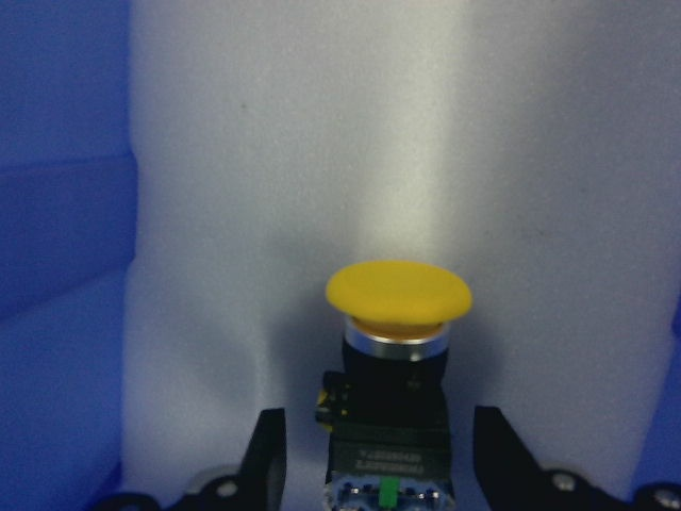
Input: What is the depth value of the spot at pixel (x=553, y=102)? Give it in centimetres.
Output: 14.2 cm
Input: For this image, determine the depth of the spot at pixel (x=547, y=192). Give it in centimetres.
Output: 14.7 cm
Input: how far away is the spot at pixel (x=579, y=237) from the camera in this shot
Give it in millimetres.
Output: 149 mm
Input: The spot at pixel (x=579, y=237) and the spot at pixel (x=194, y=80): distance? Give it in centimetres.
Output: 12.4 cm
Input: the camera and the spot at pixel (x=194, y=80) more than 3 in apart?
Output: Yes
